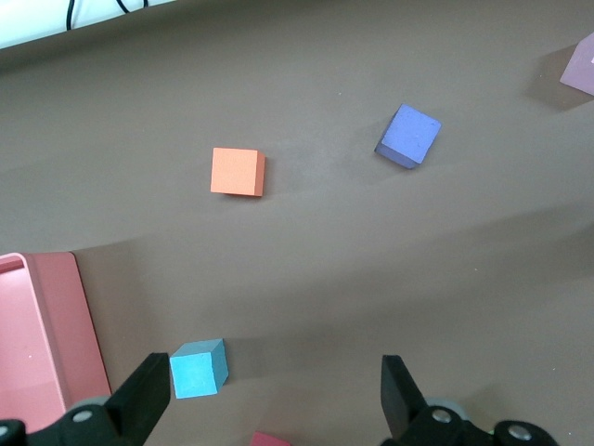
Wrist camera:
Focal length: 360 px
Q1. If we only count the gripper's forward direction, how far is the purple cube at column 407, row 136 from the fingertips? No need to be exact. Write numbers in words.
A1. thirty-two centimetres

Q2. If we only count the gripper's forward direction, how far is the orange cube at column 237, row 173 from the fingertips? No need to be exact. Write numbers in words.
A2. thirty-three centimetres

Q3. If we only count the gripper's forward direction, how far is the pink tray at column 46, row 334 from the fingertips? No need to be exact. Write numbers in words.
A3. twenty-nine centimetres

